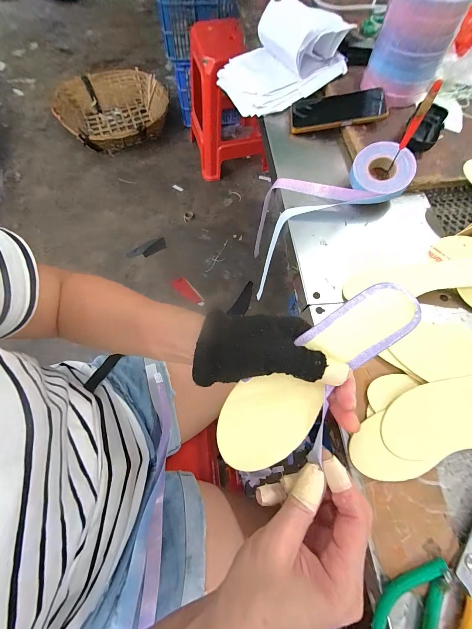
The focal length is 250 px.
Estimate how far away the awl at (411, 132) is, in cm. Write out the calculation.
Edges: (441, 79), (387, 171)
True size ≈ 14.9 cm
Apparent size = √((441 - 387)² + (171 - 79)²) = 107 px
Distance = focal length × true size / apparent size = 250 × 14.9 / 107 = 34.8 cm
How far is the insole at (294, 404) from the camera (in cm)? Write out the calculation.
Edges: (223, 460), (398, 286)
True size ≈ 19.7 cm
Apparent size = √((398 - 223)² + (460 - 286)²) = 247 px
Distance = focal length × true size / apparent size = 250 × 19.7 / 247 = 19.9 cm
